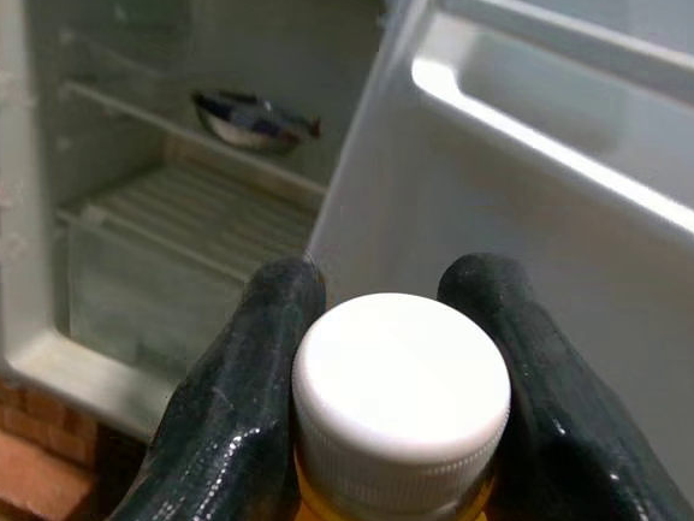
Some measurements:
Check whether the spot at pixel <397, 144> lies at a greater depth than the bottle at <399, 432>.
Yep.
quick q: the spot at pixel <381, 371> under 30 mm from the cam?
Nope.
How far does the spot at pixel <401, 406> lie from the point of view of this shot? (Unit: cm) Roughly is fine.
6 cm.
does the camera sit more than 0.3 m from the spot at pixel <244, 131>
Yep.
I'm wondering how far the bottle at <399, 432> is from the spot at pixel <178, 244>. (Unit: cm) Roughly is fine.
63 cm.
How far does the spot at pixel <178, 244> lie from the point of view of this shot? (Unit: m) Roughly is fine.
0.64 m.
